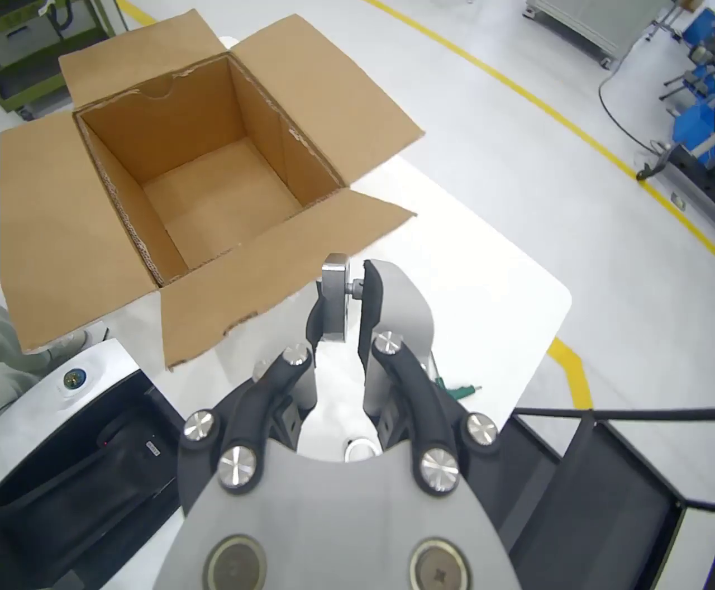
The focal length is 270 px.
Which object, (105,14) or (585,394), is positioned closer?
(585,394)

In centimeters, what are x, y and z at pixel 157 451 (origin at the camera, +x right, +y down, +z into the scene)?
(-44.3, 39.2, 60.6)

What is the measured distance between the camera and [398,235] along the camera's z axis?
1.605 ft

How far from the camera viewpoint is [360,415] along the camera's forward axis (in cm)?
38.6

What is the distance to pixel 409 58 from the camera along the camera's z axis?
1.76 m

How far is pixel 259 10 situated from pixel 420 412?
269.8 cm

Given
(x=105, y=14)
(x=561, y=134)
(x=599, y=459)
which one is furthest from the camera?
(x=561, y=134)

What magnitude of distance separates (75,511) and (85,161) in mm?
681

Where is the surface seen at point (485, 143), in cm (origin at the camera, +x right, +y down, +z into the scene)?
(83.1, -84.3, 152.1)

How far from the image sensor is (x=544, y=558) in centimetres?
47.8

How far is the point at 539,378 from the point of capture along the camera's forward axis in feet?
3.45

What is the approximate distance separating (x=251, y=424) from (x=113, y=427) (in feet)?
2.71

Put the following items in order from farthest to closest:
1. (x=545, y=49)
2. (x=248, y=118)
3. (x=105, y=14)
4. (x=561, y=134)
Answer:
(x=545, y=49) → (x=561, y=134) → (x=105, y=14) → (x=248, y=118)

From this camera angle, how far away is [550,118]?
1.69m

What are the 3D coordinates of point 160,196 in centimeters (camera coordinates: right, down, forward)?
(-32.7, -15.8, 46.0)

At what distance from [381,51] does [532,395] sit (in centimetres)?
226.5

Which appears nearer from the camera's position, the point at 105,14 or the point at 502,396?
the point at 502,396

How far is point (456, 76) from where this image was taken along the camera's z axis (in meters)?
1.74

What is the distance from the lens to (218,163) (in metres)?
0.49

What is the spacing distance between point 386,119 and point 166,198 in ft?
1.29

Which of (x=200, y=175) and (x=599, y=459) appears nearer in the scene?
(x=200, y=175)

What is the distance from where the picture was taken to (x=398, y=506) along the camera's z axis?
0.05 m

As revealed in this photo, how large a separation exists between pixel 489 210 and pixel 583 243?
53.9cm
